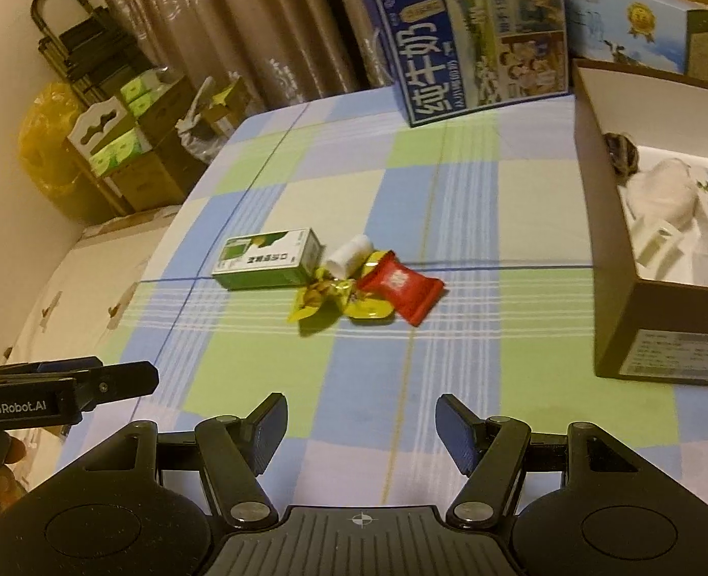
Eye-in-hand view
<question>Which is nearest the camera out of pixel column 400, row 231 and the yellow wrappers located at column 368, row 307? It may not be in the frame, in which case answer NOT_FOUND.</question>
<answer>The yellow wrappers located at column 368, row 307.</answer>
<question>Any green box in view? (yes/no)</question>
<answer>Yes.</answer>
<question>Please identify which of the red packet and pixel column 128, row 77 is nearest the camera. It may not be in the frame, in which case answer NOT_FOUND.</question>
<answer>The red packet.</answer>
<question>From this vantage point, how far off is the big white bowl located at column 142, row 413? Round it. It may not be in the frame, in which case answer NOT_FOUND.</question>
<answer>NOT_FOUND</answer>
<question>Point to a small white bottle. It may not be in the frame, in which case answer NOT_FOUND.</question>
<answer>column 347, row 256</answer>
